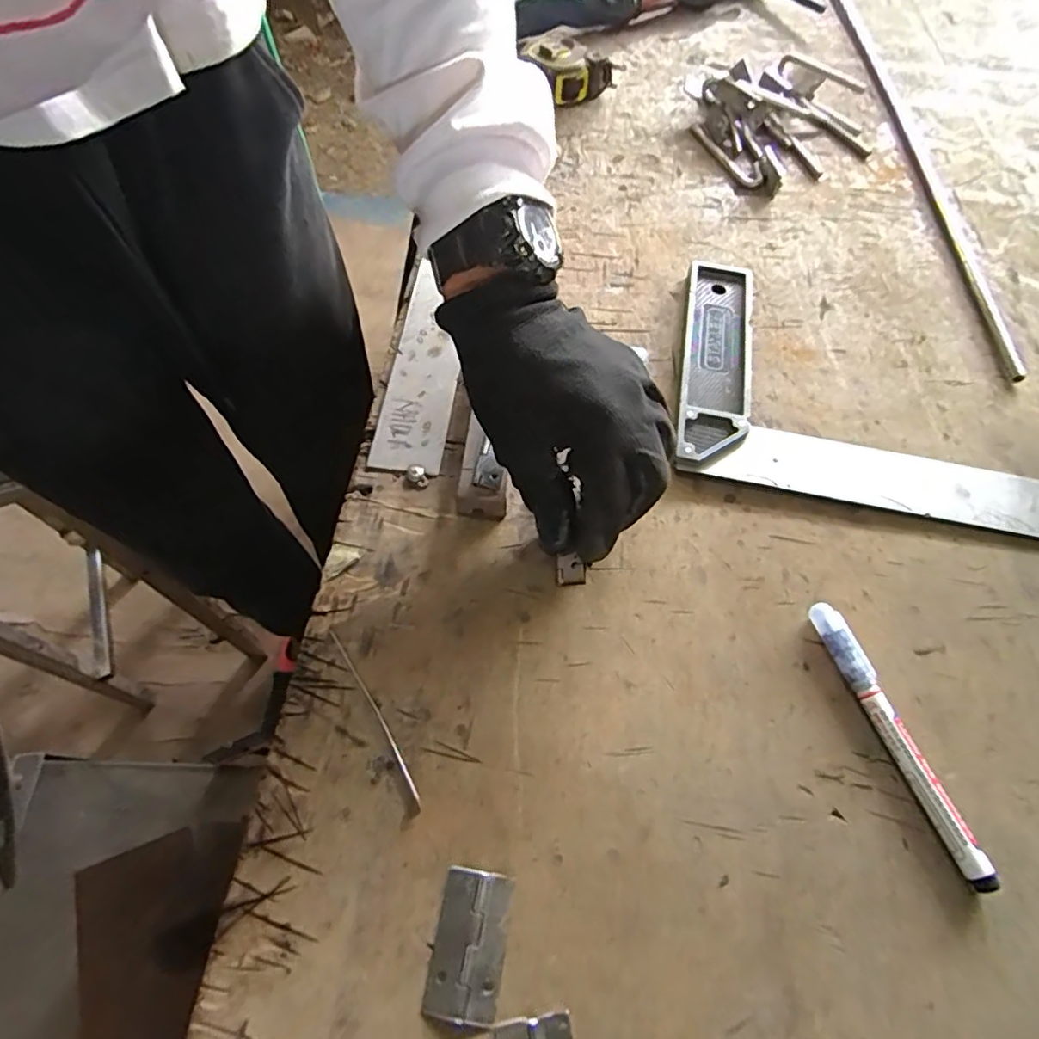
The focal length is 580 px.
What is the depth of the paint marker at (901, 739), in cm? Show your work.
Opposite edges: (817, 604), (990, 893)
True span across the view ≈ 16.7 cm
Span in the image = √((990 − 817)² + (893 − 604)²) = 337 px
Distance from the camera = focal length × true span / span in the image = 580 × 16.7 / 337 = 28.7 cm
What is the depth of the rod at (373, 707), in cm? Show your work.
Opposite edges: (335, 632), (420, 811)
True span across the view ≈ 9.8 cm
Span in the image = √((420 − 335)² + (811 − 632)²) = 198 px
Distance from the camera = focal length × true span / span in the image = 580 × 9.8 / 198 = 28.7 cm
